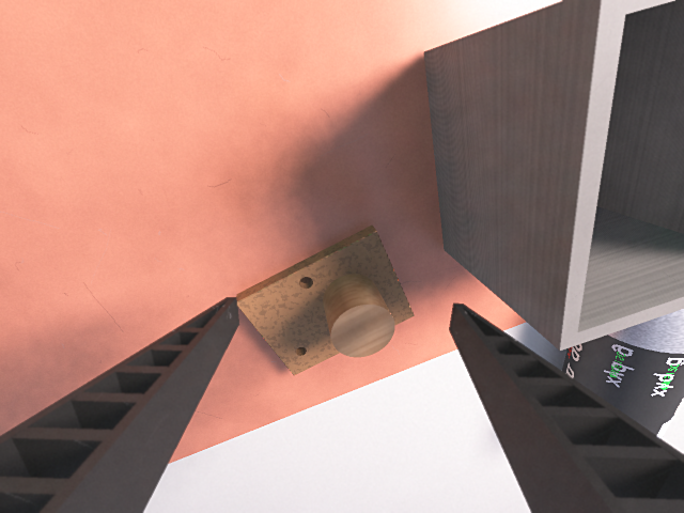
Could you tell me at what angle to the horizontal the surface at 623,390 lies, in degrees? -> ~50 degrees
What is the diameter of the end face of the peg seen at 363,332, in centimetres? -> ~3.4 centimeters
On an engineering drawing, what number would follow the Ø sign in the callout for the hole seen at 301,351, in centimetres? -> ~0.7 centimeters
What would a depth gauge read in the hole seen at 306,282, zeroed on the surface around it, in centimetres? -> ~0.7 centimeters
